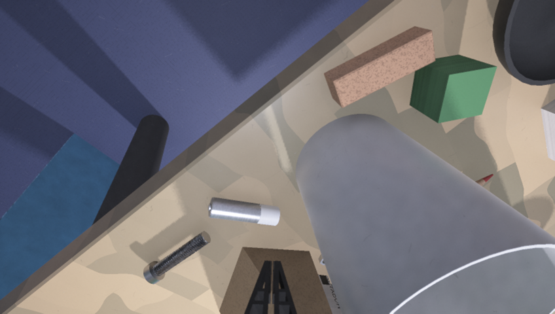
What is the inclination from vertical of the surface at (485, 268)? 2°
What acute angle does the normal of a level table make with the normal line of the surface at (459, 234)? 88°
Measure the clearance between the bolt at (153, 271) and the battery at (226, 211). 2 cm
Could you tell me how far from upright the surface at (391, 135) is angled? 3°
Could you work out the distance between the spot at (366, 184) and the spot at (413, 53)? 8 cm
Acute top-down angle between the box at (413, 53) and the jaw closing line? 26°
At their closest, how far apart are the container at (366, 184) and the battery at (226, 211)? 2 cm
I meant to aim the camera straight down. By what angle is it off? 34°
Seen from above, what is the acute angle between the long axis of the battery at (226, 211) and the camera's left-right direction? 20°
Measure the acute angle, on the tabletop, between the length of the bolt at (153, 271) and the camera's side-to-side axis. 35°
